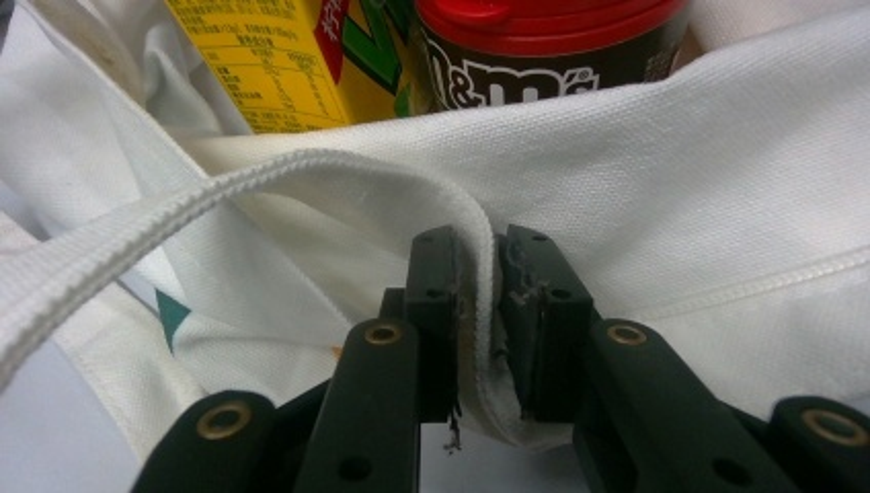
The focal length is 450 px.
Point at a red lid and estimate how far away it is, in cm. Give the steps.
Location: (524, 27)
Edge pixels: (429, 27), (653, 27)
Apparent size = 653 - 429 = 224 px
Real size ≈ 4.5 cm
Distance = focal length × real size / apparent size = 450 × 4.5 / 224 = 9.0 cm
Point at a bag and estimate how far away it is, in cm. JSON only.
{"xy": [690, 179], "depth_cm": 10.6}
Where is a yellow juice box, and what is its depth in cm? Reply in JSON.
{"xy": [314, 62], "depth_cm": 10.1}
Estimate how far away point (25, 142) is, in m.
0.137
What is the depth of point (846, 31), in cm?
9.3
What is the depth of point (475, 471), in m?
0.108
